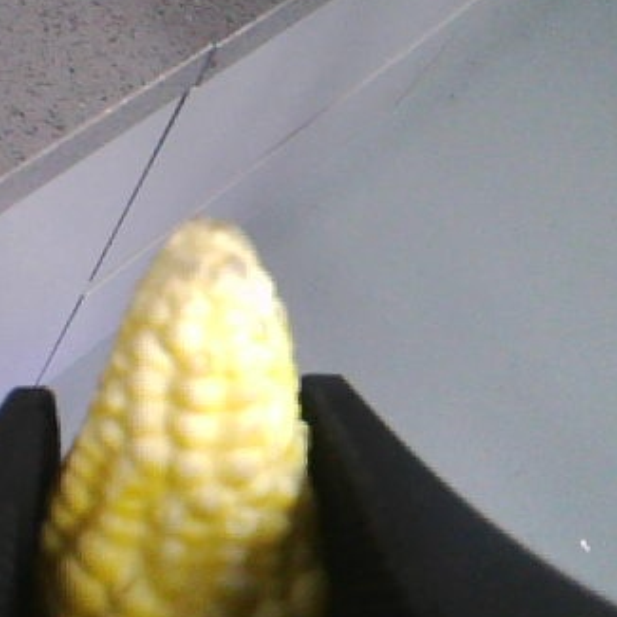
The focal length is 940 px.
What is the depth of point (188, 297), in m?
0.09
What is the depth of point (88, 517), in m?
0.09
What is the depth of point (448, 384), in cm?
149.3
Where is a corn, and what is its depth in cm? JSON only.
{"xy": [181, 570], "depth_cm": 8.2}
